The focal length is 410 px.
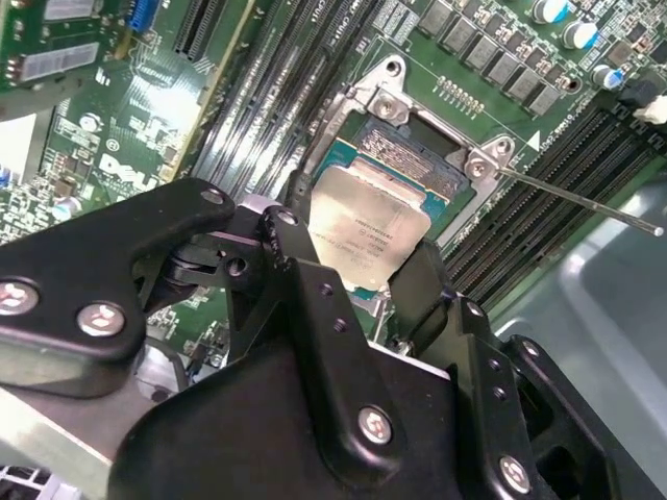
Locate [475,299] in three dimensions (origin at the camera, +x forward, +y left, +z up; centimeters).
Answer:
(21.0, -7.3, -2.7)

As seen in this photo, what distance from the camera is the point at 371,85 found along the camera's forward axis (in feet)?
0.520

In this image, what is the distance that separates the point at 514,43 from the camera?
15.0 cm

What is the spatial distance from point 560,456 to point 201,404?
0.268 feet

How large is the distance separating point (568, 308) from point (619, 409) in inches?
1.96

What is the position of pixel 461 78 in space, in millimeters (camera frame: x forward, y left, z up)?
(157, -50, 65)

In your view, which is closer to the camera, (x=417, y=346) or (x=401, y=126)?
(x=417, y=346)

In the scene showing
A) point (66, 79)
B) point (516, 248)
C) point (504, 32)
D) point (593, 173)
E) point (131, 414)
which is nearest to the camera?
point (131, 414)

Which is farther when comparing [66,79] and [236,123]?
[236,123]

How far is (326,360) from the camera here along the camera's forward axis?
7.1cm

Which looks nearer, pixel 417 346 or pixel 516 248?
pixel 417 346

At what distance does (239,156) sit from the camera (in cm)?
17.4

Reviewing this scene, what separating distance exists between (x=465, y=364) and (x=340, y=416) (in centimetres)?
4.5

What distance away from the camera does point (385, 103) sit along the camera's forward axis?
0.515 ft

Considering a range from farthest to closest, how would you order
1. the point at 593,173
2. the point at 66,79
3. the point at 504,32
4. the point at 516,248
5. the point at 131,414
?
the point at 516,248
the point at 593,173
the point at 504,32
the point at 66,79
the point at 131,414

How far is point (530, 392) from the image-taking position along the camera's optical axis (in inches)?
4.18

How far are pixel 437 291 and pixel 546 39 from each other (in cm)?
10.2

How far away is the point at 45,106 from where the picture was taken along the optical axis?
5.00 inches

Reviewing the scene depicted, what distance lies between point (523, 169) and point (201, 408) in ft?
0.537

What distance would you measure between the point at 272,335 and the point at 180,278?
27 mm

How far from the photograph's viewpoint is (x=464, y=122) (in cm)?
16.6

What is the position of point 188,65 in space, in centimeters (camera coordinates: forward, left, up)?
(15.8, 5.5, 7.0)

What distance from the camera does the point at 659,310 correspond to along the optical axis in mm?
151
